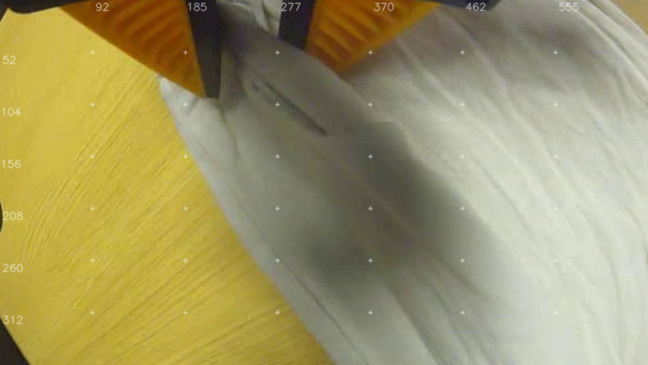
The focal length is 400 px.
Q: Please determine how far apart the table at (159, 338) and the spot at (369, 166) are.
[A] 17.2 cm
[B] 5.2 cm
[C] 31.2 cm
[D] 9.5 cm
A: [A] 17.2 cm
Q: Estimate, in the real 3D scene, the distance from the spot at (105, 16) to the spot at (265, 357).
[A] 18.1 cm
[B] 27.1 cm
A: [A] 18.1 cm
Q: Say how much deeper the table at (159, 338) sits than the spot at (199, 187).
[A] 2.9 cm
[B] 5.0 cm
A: [A] 2.9 cm
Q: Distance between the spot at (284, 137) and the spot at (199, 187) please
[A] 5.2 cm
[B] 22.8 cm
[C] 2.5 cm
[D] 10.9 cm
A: [A] 5.2 cm
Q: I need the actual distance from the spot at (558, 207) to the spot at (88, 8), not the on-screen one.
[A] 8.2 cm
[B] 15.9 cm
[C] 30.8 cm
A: [B] 15.9 cm
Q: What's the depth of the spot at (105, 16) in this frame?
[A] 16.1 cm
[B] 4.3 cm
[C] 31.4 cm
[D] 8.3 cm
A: [D] 8.3 cm
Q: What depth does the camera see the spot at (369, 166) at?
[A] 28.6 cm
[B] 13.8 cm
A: [B] 13.8 cm
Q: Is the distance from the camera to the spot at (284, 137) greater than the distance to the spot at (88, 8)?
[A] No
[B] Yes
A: [B] Yes
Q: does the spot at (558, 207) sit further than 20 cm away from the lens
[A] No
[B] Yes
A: [A] No
